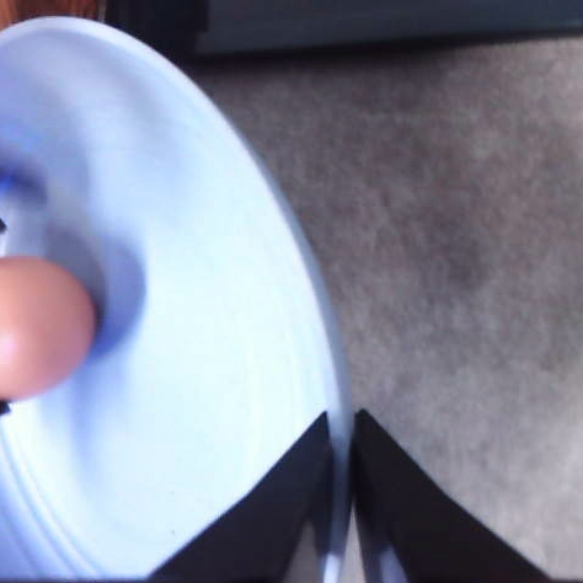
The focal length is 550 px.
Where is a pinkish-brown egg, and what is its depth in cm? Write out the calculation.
Pixel: (16, 319)
Opposite edges: (16, 256), (16, 399)
Apparent size = 399 - 256 = 143 px
Physical size ≈ 4.3 cm
Depth = focal length * physical size / apparent size = 550 * 4.3 / 143 = 16.5 cm
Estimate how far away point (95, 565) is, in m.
0.18
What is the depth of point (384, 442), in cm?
10.7
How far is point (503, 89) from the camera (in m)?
0.18
